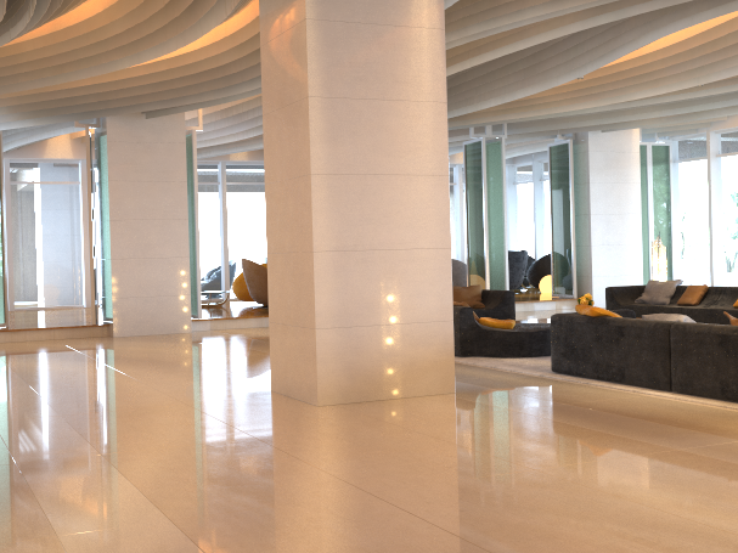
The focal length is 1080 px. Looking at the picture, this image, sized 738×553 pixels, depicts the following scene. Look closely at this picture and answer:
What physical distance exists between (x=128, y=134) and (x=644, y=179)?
10.6m

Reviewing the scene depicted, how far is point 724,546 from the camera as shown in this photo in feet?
14.0

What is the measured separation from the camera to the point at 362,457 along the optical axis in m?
6.51

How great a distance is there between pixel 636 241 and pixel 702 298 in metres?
6.17

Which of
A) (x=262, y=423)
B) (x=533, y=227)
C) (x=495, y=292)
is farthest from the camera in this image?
(x=533, y=227)

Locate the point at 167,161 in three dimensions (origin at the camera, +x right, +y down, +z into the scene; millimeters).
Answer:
(-3278, -1890, 17950)

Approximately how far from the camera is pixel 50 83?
1424cm

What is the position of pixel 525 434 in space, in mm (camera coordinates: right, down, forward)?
(1035, 1043, 7064)

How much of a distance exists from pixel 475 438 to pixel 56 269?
1937cm

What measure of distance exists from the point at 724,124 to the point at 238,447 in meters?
16.5

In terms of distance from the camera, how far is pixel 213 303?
81.4ft

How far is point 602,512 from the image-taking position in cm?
491

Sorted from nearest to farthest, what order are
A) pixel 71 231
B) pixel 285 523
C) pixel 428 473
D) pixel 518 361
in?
pixel 285 523 < pixel 428 473 < pixel 518 361 < pixel 71 231

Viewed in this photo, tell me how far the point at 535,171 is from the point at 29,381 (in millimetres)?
18296

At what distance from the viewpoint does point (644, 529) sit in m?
4.58

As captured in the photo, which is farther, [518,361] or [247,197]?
[247,197]

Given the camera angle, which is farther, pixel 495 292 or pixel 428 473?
pixel 495 292

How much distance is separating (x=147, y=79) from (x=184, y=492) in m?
11.0

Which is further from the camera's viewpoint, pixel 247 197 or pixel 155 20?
pixel 247 197

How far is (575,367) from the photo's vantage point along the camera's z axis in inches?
390

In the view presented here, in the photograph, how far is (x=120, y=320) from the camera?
17.7 m

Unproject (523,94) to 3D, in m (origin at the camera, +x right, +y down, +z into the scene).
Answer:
(2.32, -2.74, 16.01)

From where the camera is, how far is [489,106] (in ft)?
56.1
